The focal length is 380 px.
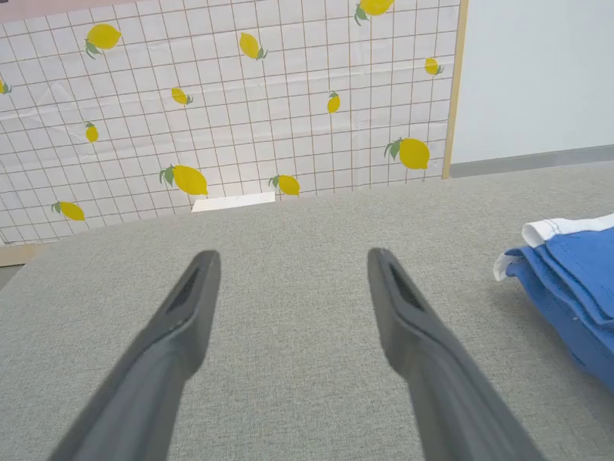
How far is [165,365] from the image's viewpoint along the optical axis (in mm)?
69

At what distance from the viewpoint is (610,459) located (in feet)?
0.664

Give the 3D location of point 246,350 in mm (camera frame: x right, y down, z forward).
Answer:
(-45, 88, 272)

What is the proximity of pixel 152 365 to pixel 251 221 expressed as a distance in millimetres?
377

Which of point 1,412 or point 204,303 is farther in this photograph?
point 1,412

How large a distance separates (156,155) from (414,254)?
781 mm

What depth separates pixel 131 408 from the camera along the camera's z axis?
5.9 cm

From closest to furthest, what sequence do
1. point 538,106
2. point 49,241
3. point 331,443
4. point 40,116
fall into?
point 331,443 < point 40,116 < point 49,241 < point 538,106

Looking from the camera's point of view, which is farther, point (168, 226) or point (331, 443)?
point (168, 226)

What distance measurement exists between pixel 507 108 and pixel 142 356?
133.0cm

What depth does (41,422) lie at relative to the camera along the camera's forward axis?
0.237 metres

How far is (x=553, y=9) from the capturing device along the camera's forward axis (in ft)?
3.407

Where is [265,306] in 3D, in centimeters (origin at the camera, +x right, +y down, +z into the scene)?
(-3.5, 6.3, 30.9)

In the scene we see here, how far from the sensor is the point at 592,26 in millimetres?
1074

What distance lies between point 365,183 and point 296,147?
0.710 ft

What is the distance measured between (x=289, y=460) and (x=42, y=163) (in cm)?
100.7

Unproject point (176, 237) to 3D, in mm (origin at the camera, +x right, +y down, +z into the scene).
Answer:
(-154, 7, 429)

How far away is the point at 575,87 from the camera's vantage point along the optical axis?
1.161 meters

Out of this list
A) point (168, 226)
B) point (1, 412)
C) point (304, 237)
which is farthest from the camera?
point (168, 226)

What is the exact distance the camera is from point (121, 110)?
2.824ft

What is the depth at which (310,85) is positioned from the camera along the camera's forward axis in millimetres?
887

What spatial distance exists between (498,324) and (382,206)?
0.200 m

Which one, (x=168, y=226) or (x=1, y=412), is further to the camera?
(x=168, y=226)
